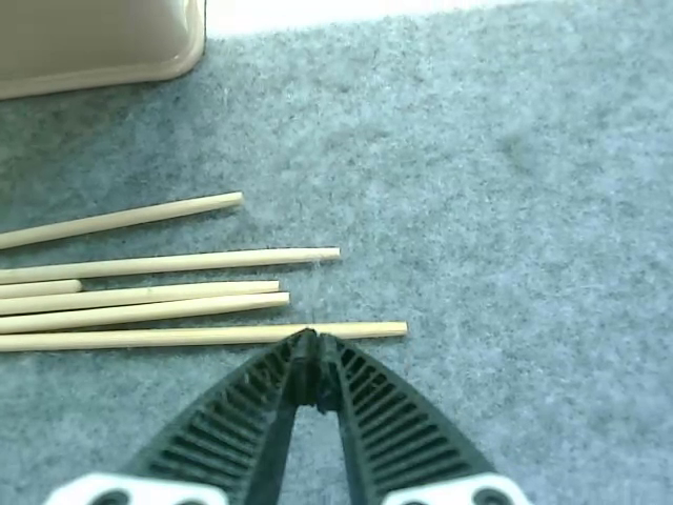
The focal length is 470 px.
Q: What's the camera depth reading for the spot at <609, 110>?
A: around 195 millimeters
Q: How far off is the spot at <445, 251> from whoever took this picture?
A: around 174 millimeters
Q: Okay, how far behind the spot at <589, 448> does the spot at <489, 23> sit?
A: around 70 millimeters
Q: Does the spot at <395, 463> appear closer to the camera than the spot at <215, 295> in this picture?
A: yes
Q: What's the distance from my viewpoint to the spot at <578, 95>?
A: around 199 millimeters
